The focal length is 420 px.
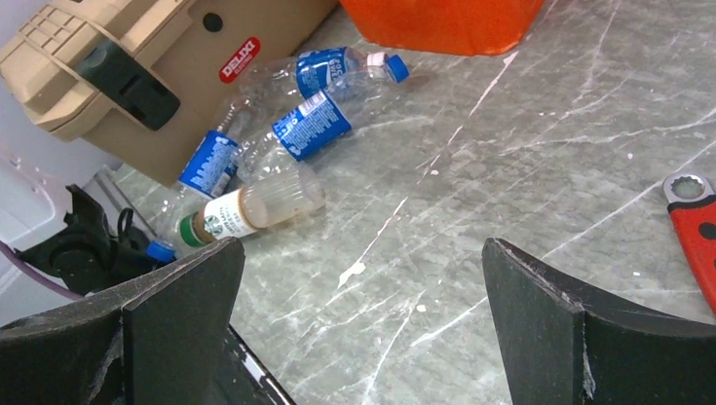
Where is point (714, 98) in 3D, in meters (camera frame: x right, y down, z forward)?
(0.308, -0.090, 0.345)

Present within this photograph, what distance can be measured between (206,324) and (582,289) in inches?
3.88

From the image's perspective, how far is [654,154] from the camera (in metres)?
0.35

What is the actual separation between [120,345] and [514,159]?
0.38 metres

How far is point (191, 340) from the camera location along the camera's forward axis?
0.369ft

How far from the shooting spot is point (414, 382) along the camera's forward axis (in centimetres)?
34.5

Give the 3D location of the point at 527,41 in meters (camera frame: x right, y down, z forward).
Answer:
(0.194, -0.185, 0.469)

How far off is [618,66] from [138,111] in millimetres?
526

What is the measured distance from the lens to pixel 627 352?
6.2 cm

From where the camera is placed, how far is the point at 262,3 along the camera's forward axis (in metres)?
0.57

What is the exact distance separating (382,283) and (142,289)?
317 mm

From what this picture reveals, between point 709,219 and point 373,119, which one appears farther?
point 373,119

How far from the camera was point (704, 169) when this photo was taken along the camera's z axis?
32.2 centimetres

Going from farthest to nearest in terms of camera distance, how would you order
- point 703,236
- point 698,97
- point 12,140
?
point 12,140
point 698,97
point 703,236

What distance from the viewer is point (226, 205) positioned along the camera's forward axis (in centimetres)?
47.3

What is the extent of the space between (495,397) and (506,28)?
0.37 m

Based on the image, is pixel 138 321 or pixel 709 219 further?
pixel 709 219

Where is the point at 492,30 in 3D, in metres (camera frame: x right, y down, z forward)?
(0.147, -0.188, 0.451)

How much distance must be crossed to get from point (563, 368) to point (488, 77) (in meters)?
0.43

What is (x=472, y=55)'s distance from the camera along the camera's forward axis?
493 mm

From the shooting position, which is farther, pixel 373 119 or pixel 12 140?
pixel 12 140

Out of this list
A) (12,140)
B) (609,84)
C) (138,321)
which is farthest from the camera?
(12,140)

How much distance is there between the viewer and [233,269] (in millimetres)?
143
